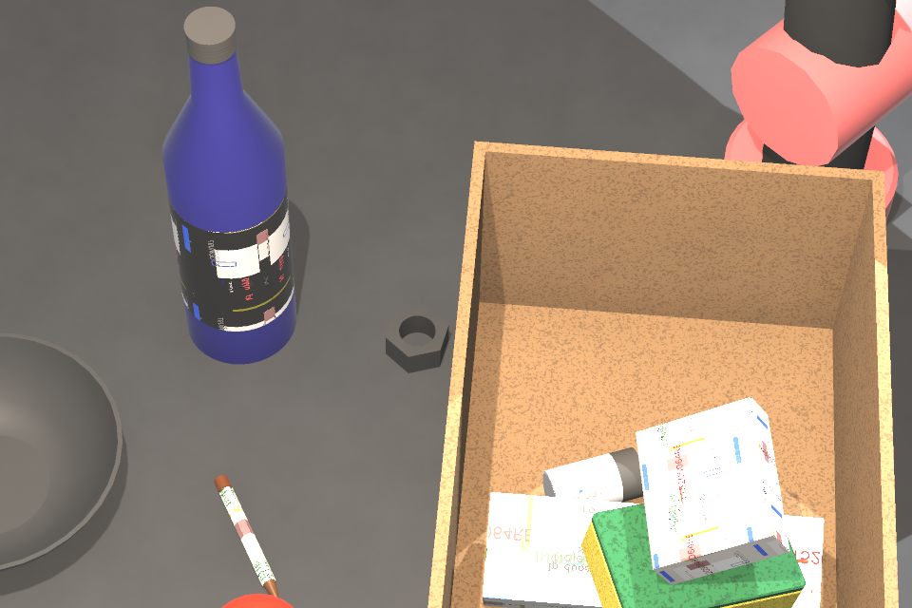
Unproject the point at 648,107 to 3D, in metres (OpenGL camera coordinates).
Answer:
(0.143, 0.146, -1.683)

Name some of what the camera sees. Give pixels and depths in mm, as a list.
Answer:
- battery (598,478): 1459 mm
- pencil (246,534): 1461 mm

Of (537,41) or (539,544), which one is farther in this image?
(537,41)

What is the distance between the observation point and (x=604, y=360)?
5.084ft

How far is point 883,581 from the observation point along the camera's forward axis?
4.169 feet

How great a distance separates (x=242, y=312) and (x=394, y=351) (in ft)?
0.37

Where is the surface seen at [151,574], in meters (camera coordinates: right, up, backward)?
(-0.195, -0.173, -1.454)

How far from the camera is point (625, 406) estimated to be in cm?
152.9

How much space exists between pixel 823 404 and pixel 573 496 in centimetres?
19.7

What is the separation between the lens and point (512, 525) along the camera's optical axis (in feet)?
4.55

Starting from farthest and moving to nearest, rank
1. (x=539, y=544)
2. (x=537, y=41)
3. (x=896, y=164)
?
(x=537, y=41) > (x=896, y=164) > (x=539, y=544)

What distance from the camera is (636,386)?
1538 mm

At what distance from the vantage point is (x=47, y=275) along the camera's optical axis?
158.7 cm

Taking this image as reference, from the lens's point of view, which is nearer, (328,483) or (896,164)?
(328,483)

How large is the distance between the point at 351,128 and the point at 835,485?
0.45 metres

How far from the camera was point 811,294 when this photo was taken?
1537 millimetres

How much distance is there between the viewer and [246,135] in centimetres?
138.0

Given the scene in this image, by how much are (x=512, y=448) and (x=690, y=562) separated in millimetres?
234
